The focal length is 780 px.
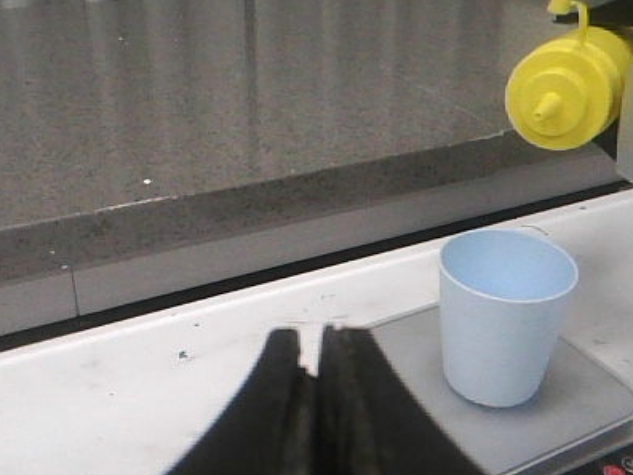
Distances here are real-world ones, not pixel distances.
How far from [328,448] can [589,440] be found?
0.380 metres

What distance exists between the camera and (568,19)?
469 mm

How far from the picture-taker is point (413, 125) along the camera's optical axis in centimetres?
69.2

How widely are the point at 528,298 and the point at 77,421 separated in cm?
28.7

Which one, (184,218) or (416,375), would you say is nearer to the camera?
(416,375)

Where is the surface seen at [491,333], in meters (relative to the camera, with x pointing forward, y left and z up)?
(0.421, -0.094, -0.051)

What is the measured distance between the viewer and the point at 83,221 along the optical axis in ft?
1.775

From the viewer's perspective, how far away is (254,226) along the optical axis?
608 millimetres

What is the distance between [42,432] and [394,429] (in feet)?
1.482

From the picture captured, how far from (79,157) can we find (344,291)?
0.773 ft

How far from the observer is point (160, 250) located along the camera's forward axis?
58.3cm

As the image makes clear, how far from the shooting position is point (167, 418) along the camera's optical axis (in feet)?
1.651

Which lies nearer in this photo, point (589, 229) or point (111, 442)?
point (111, 442)

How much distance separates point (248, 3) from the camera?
1.104 m

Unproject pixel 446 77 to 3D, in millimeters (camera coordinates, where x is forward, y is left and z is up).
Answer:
(811, -136, 167)

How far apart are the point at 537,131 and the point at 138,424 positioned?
11.95 inches

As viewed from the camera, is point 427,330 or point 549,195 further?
point 549,195

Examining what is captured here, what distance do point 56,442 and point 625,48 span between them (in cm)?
41.1

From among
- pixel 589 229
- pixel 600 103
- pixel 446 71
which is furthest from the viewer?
pixel 446 71

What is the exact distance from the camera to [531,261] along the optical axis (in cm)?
45.7

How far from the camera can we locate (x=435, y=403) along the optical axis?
1.513ft

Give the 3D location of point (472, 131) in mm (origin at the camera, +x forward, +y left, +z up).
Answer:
(678, -136, 92)

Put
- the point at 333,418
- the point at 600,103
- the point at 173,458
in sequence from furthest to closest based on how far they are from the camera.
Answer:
the point at 173,458 → the point at 600,103 → the point at 333,418
